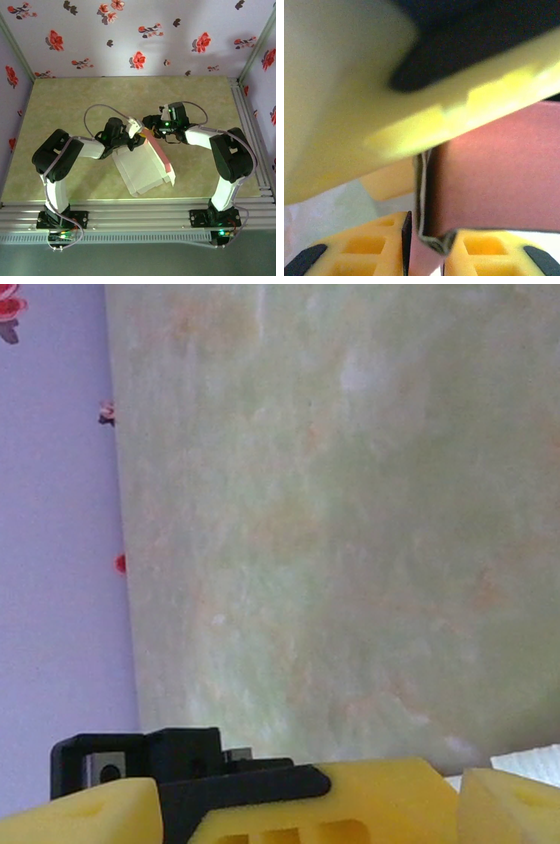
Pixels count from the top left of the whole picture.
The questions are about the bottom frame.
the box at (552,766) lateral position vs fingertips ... 3 inches right
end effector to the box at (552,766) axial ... 2 inches
